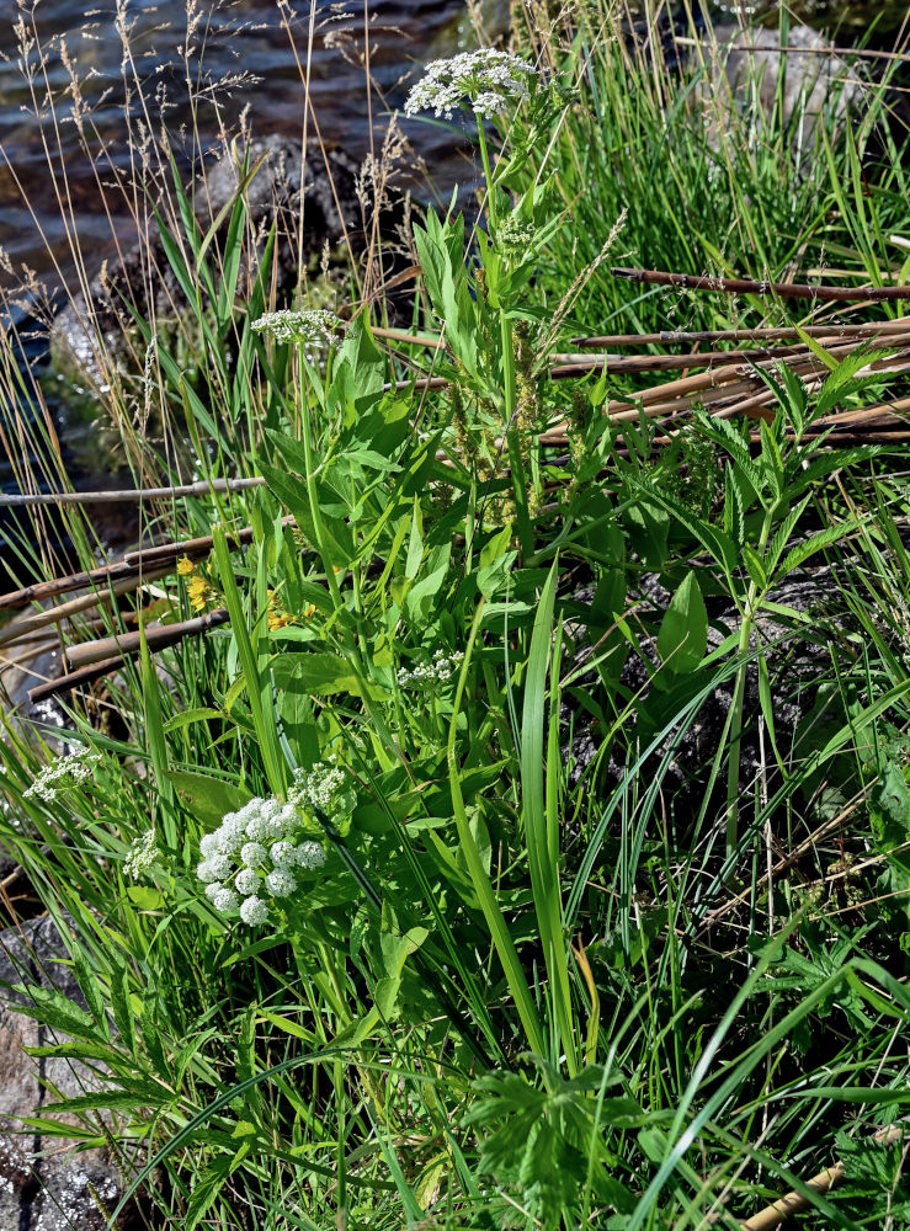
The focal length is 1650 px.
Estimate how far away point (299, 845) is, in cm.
128.3
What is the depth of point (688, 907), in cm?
149.0
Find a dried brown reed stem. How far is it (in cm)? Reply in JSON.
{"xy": [152, 639], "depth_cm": 160.8}
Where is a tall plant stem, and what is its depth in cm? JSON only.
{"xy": [506, 369], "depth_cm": 143.9}
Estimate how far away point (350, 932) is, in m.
1.350
